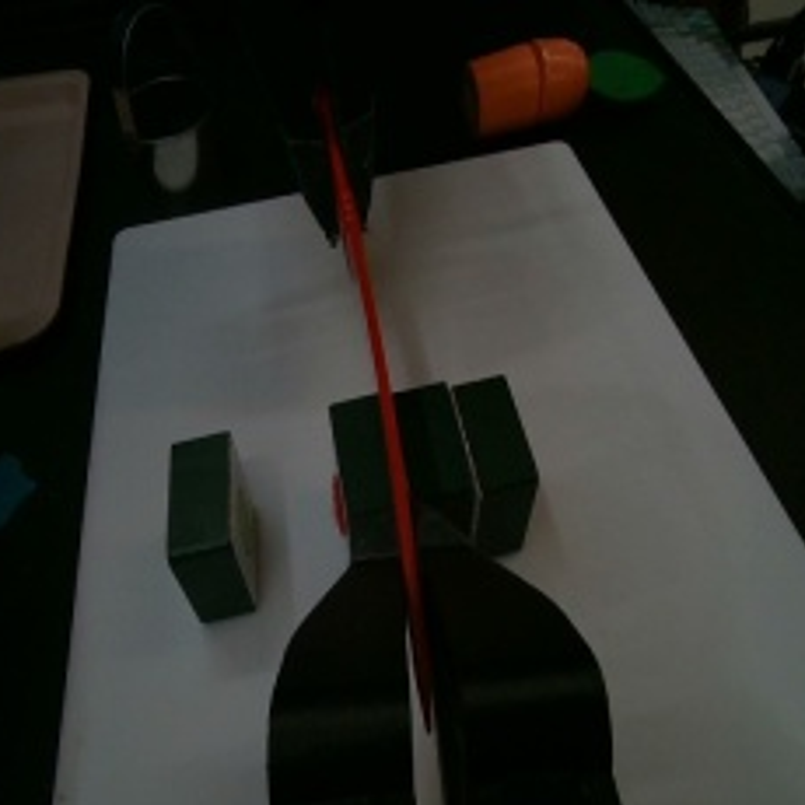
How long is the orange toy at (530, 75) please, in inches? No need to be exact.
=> around 3 inches
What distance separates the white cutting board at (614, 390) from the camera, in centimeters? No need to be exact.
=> I'd estimate 25 centimeters.
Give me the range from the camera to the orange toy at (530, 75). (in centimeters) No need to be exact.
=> Its depth is about 34 centimeters.
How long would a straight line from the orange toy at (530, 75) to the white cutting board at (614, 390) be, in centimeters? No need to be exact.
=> Straight line: 18 centimeters.
